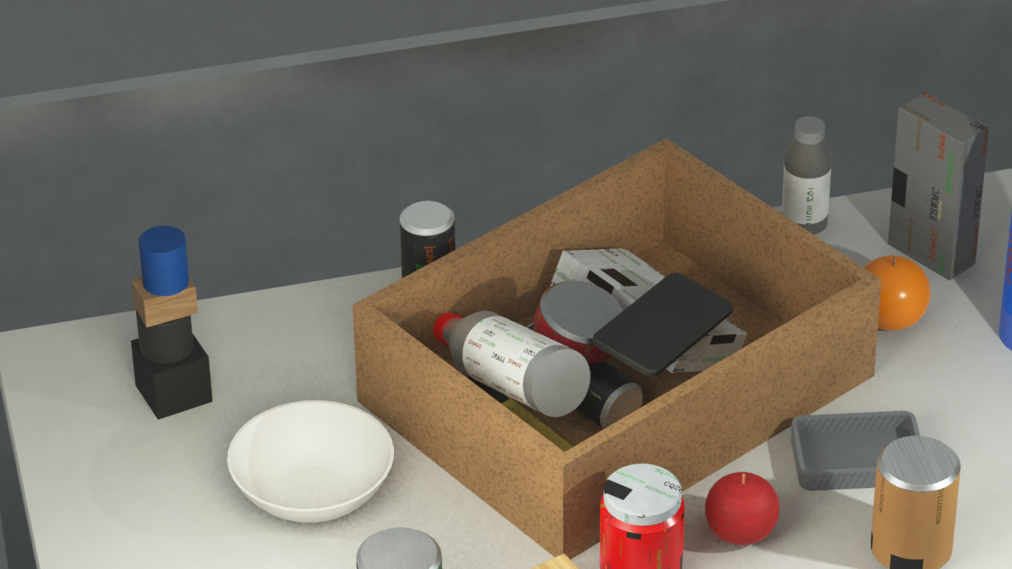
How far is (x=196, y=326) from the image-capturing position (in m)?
3.299

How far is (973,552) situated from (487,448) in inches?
17.79

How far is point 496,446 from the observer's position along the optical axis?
3034mm

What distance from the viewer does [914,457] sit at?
2.973 meters

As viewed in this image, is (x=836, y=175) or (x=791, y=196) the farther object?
(x=836, y=175)

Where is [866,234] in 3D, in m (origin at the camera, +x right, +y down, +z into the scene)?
(0.367, -0.051, 3.403)

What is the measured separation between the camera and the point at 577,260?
325.1cm

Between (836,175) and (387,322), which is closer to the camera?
(387,322)

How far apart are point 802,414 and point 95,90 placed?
2.587 feet

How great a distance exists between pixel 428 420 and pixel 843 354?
15.83 inches

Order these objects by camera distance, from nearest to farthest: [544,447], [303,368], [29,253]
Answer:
[544,447] → [303,368] → [29,253]

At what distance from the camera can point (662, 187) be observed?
3.347 m

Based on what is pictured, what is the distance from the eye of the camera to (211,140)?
3428mm

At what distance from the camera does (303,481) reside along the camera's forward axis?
122.57 inches

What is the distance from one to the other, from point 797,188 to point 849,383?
0.830ft

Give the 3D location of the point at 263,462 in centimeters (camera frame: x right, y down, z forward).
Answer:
(-22.6, 16.6, 311.8)

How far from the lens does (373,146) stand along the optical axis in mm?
3484
